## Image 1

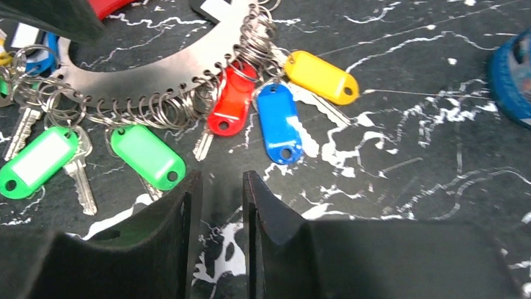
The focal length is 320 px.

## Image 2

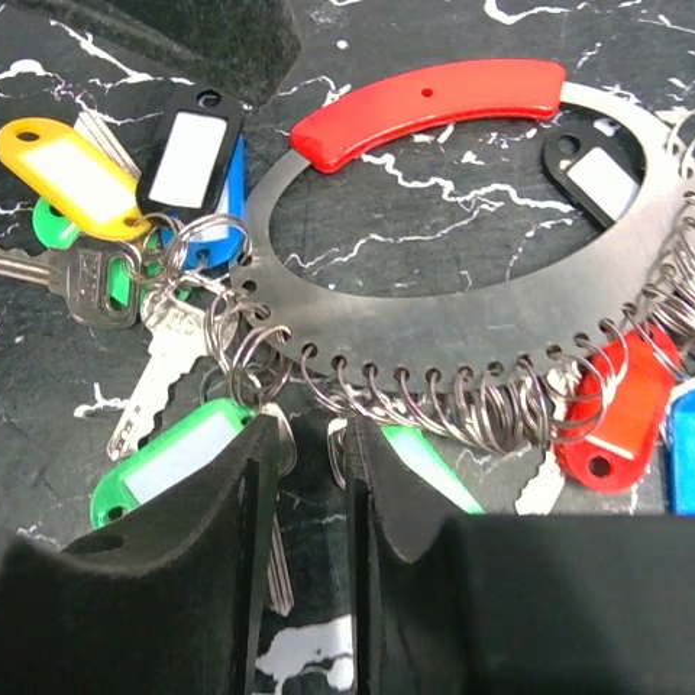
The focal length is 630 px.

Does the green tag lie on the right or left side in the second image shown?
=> Left.
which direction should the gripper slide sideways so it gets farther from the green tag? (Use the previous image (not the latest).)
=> Right.
